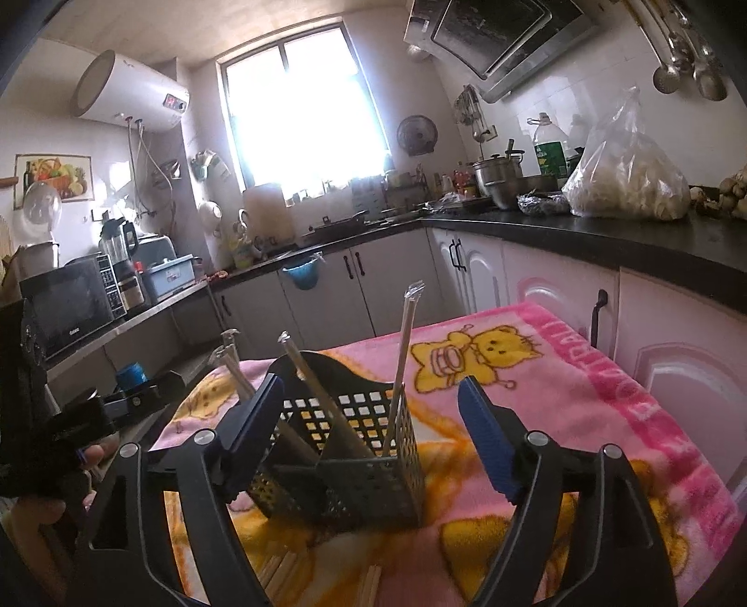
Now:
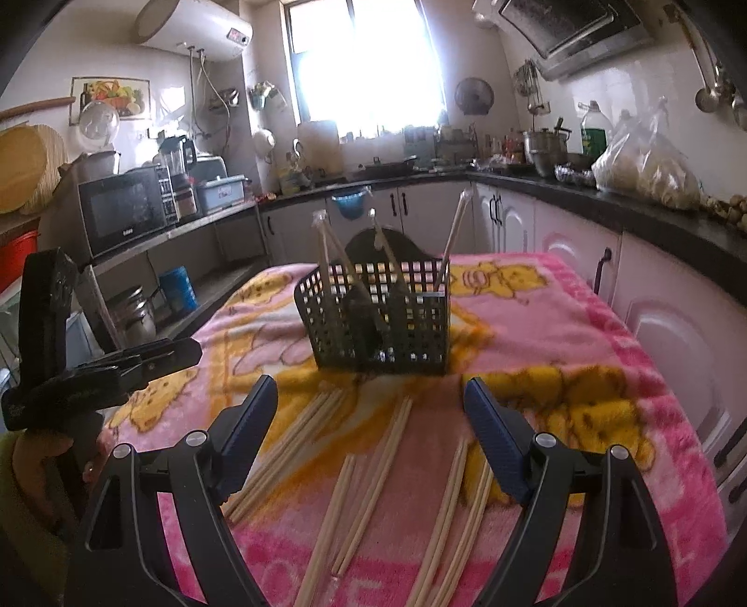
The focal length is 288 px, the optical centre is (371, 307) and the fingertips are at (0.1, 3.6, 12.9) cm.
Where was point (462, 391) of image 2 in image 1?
[445, 549]
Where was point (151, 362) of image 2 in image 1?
out of view
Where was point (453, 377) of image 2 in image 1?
[430, 531]
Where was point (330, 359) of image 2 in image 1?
[278, 509]
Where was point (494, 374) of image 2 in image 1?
[485, 519]
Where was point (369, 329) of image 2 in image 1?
[313, 484]
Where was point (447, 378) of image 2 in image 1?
[422, 533]
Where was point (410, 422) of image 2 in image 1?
[381, 595]
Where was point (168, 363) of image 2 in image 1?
out of view
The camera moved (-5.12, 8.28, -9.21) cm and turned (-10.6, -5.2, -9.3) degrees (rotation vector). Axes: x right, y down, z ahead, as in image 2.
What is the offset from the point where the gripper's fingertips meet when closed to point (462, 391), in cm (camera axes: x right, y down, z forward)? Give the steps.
Same point in image 1: (445, 549)
Lens distortion: too large to triangulate
Estimated depth ≈ 28.5 cm
Right of the camera ≈ 9.7 cm
Down from the camera ≈ 9.0 cm
Offset = (right, down, depth) − fingertips = (9.7, 9.0, 28.5) − (0.1, 3.6, 12.9) = (9.6, 5.4, 15.6) cm
Between the fingers? no
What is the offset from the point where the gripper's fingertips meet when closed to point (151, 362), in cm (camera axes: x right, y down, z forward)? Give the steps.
Same point in image 1: out of view, so can't triangulate
Estimated depth ≈ 13.7 cm
Right of the camera ≈ -13.6 cm
Down from the camera ≈ 3.4 cm
Offset = (right, down, depth) − fingertips = (-13.6, 3.4, 13.7) − (0.1, 3.6, 12.9) = (-13.7, -0.2, 0.8) cm
Between the fingers? no
